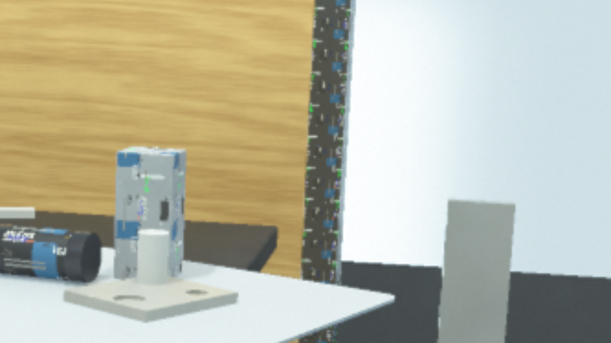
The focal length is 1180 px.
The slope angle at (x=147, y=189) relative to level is 90 deg.
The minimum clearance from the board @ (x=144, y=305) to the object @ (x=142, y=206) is 10 mm.
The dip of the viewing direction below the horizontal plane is 6 deg.
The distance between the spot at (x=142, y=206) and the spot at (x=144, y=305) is 145 mm.
